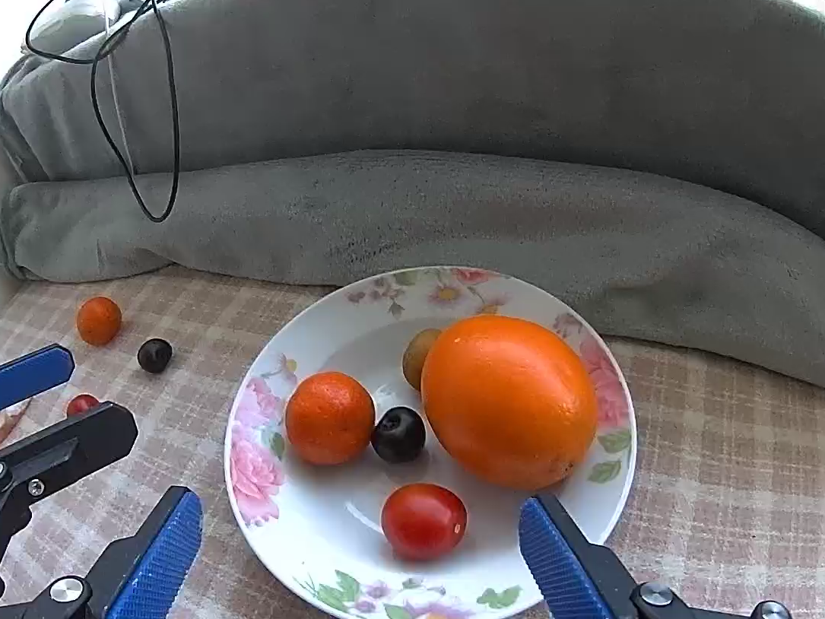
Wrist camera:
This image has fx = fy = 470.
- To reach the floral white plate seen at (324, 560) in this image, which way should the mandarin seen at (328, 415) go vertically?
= down
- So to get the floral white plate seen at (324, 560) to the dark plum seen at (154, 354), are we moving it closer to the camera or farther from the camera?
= farther
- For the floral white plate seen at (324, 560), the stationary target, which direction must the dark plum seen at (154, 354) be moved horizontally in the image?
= right
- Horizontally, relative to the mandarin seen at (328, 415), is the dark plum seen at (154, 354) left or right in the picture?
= left
